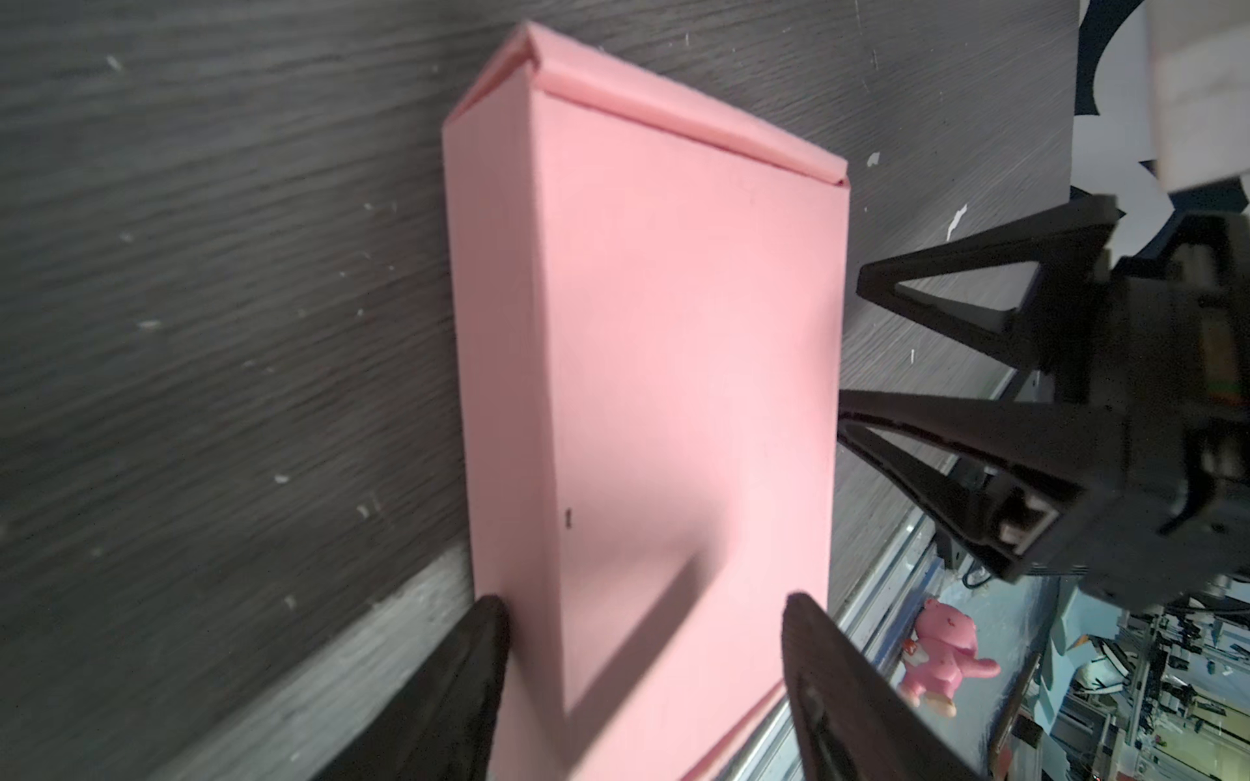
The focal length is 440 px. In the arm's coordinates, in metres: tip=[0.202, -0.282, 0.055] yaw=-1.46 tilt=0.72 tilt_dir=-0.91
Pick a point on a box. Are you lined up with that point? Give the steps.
Box: at (677, 338)
Where the gripper would land if lowered vertically: (637, 625)
Gap right in the image ≈ 0.009 m
Gap up in the image ≈ 0.057 m
Image right, in the arm's axes = (cos(yaw), sin(yaw)) = (cos(-1.46), sin(-1.46)) = (0.111, -0.994)
Image up, in the arm's axes = (-sin(yaw), cos(yaw)) = (0.994, 0.111)
Move = gap right × image right + gap up × image up = 0.009 × (0.111, -0.994) + 0.057 × (0.994, 0.111) = (0.058, -0.003) m
Goal = tip + move = (0.202, -0.282) + (0.058, -0.003) = (0.260, -0.285) m
Distance to move = √(0.058² + (-0.003)²) = 0.058 m
Lined up (within 0.02 m)? 0.058 ≥ 0.02, so no
